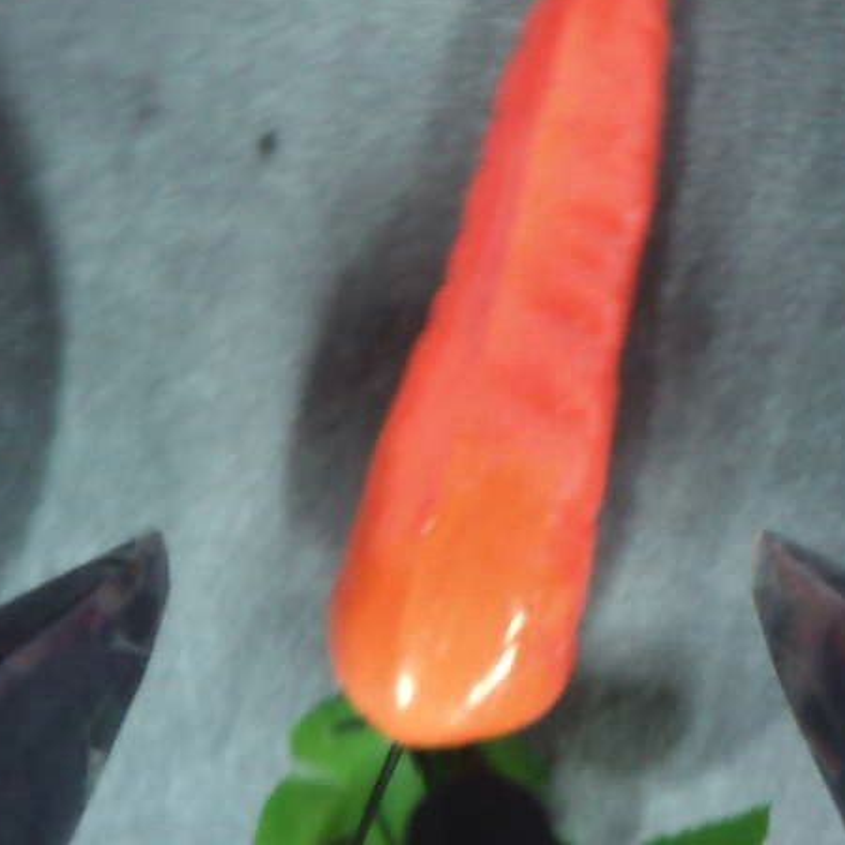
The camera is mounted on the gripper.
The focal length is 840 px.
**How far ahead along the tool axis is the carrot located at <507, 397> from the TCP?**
roughly 0.6 centimetres

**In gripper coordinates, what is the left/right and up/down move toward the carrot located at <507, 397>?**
0.7 centimetres right, 2.4 centimetres up

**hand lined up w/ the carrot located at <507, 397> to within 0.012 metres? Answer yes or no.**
no

